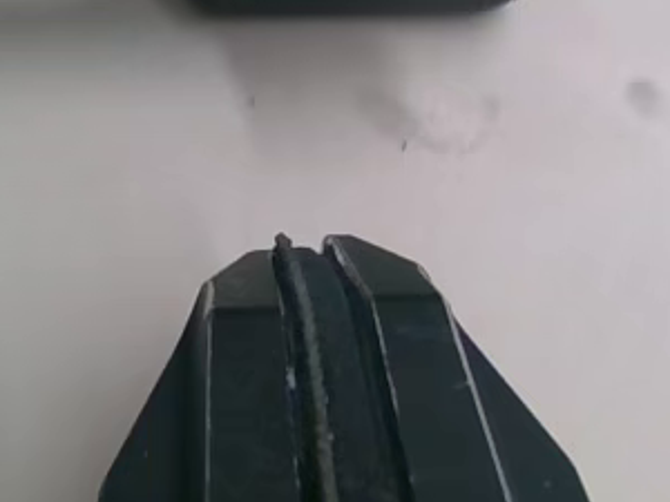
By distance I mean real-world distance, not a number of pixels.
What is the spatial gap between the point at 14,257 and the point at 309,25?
58 mm

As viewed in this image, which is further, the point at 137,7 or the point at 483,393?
the point at 137,7

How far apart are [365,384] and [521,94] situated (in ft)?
0.267

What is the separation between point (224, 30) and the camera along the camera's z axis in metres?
0.128

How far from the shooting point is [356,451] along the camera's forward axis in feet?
0.212

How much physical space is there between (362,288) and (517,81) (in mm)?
74

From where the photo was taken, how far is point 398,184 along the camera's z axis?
0.405ft

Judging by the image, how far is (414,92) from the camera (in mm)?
132

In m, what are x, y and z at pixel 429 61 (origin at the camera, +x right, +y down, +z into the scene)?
(0.014, -0.030, 0.136)

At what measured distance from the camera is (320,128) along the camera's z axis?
0.408 feet

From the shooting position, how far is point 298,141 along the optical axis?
12.2 cm

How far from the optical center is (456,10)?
141 millimetres

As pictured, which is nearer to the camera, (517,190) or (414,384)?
(414,384)

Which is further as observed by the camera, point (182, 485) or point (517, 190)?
point (517, 190)

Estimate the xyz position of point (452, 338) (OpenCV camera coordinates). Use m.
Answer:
(0.009, 0.007, 0.072)

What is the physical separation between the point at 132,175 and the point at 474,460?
2.54 inches

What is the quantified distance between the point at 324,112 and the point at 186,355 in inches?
2.40

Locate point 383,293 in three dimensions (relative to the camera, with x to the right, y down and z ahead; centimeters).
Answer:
(0.4, 0.3, 7.5)

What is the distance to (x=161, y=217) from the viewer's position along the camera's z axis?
11.1 cm

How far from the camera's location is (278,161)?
120 millimetres

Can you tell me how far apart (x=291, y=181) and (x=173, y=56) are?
1.00 inches
